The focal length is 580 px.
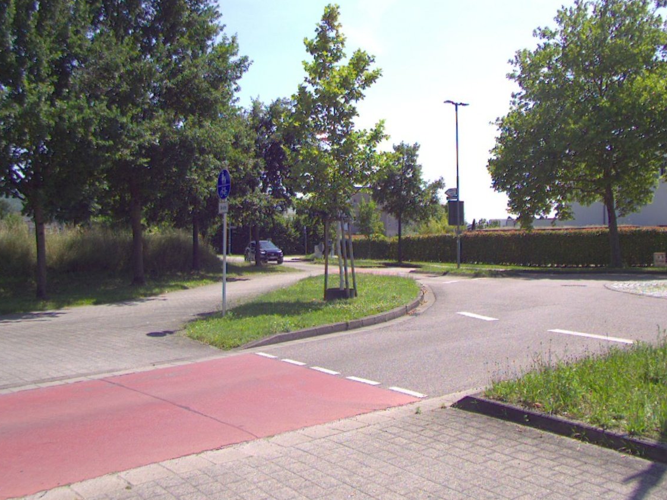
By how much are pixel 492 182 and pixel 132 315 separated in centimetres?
2496

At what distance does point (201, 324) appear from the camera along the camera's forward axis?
9989mm

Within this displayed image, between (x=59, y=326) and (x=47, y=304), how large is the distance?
477 centimetres

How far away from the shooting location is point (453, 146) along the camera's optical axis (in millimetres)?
29768

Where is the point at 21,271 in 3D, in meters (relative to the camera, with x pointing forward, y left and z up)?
(20.22, 11.25, -0.75)

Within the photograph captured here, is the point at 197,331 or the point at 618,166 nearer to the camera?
the point at 197,331

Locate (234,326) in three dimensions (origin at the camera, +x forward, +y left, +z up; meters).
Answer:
(9.71, 1.66, -1.23)

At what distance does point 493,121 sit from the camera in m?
33.2

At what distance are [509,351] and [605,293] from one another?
829cm

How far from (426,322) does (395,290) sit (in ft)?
14.8

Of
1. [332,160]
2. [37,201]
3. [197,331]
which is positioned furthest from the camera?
[37,201]

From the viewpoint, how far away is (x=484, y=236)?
45422 millimetres

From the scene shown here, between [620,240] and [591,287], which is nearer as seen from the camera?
[591,287]

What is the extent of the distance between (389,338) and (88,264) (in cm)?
1729

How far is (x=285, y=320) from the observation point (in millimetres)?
10205

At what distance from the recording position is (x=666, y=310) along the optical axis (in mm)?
12282

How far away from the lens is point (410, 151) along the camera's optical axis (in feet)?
132

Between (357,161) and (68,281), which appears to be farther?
(68,281)

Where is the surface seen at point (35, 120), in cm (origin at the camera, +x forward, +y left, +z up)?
(1296, 691, 288)

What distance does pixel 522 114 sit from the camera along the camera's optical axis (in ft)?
105

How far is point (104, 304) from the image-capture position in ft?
48.0

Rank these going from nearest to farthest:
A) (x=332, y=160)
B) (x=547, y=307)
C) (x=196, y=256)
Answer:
1. (x=547, y=307)
2. (x=332, y=160)
3. (x=196, y=256)

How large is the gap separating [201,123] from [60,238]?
10.2 meters
